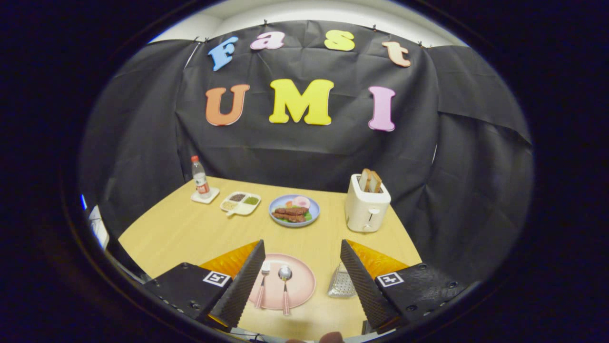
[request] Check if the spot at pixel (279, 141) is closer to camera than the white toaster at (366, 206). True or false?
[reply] false
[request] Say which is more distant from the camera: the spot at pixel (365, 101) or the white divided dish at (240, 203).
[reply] the spot at pixel (365, 101)
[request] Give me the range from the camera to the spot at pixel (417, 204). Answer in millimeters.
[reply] ~873 mm
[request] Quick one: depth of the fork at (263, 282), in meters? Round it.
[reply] ~0.27 m
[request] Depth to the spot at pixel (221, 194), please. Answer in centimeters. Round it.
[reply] ~64 cm
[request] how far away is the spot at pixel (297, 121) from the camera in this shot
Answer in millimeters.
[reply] ~753 mm
